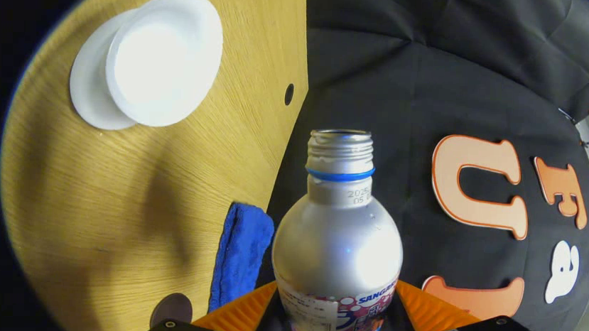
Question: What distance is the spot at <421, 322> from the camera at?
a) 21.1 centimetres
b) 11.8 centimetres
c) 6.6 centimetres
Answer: c

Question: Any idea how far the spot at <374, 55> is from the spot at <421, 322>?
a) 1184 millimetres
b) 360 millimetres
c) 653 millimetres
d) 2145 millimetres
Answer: c

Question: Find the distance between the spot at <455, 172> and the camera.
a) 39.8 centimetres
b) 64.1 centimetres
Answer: a

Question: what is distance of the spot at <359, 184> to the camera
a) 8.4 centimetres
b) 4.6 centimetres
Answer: a

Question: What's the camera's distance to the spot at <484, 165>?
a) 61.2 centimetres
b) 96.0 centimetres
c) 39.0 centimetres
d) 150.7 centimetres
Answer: c

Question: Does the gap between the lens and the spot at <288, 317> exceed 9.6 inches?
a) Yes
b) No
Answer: b

